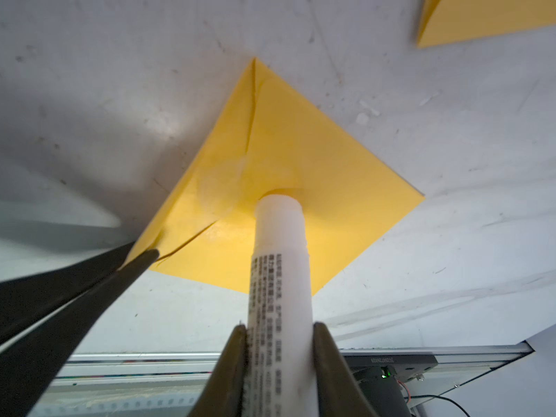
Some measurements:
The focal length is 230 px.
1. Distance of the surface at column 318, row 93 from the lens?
85 mm.
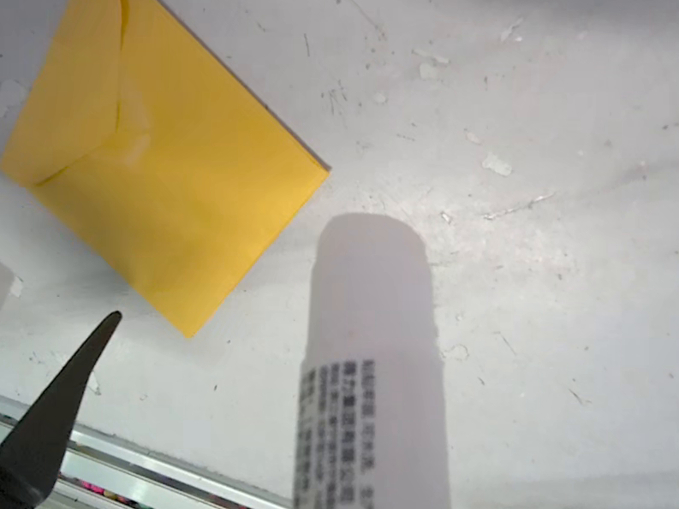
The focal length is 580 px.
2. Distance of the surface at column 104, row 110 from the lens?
229 mm.
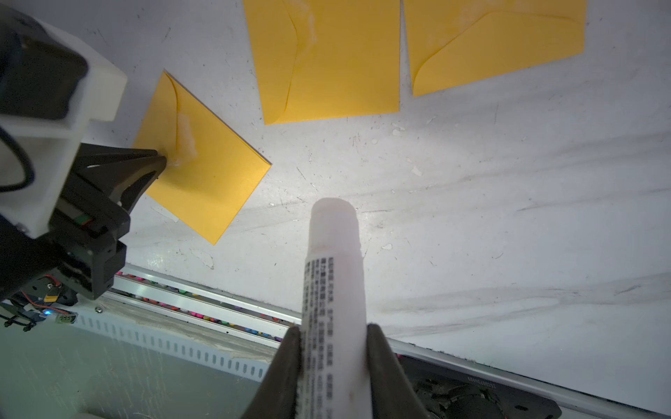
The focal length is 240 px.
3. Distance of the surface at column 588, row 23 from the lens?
153 mm.
